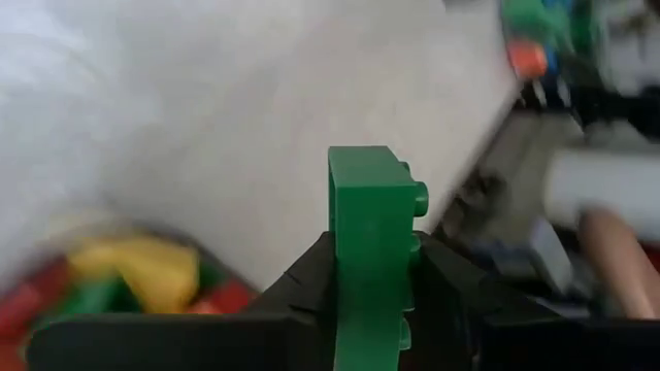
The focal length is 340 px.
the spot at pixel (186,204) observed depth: 204 mm
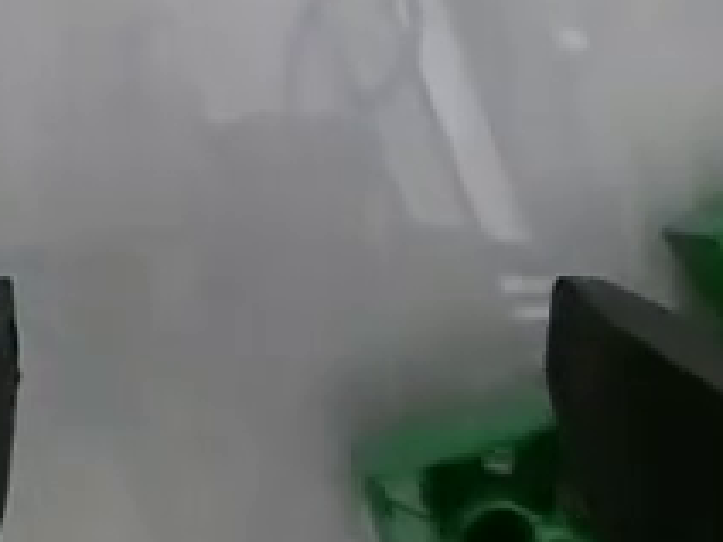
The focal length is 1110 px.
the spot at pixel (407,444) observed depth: 181 mm
